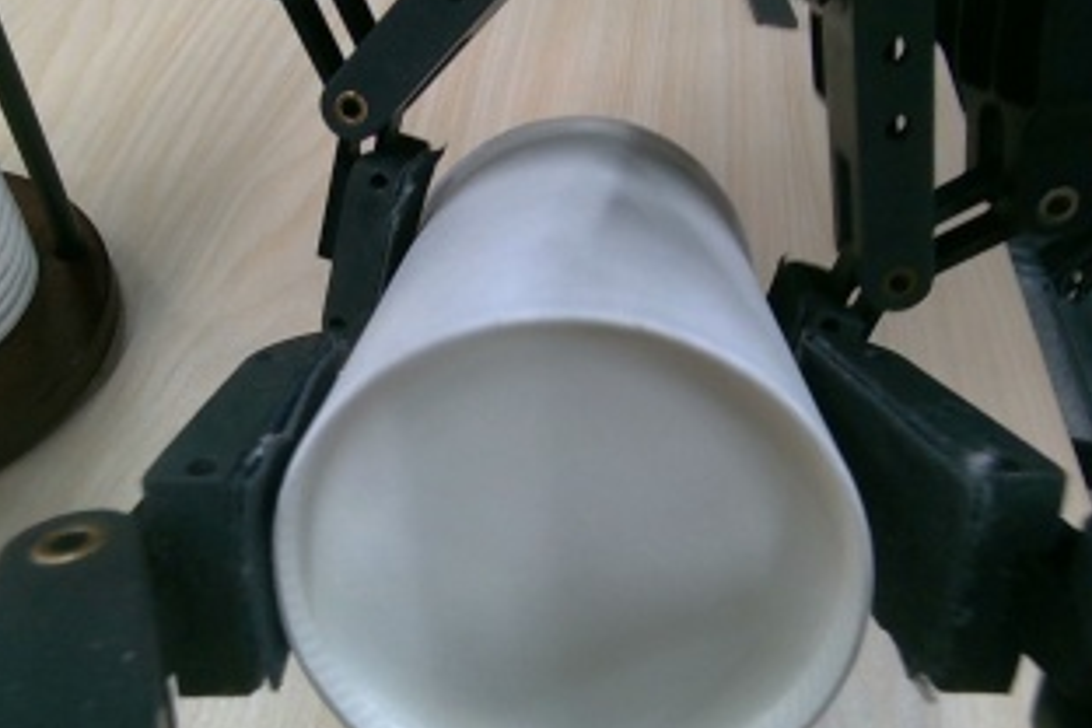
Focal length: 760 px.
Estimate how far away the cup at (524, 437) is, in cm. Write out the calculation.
Physical size: about 4.5 cm
Endpoints: (306, 437), (827, 437)
Size in the image = 827 - 306 = 521 px
Depth = focal length * physical size / size in the image = 760 * 4.5 / 521 = 6.6 cm
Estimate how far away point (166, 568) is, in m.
0.070
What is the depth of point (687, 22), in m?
0.348
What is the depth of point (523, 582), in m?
0.071
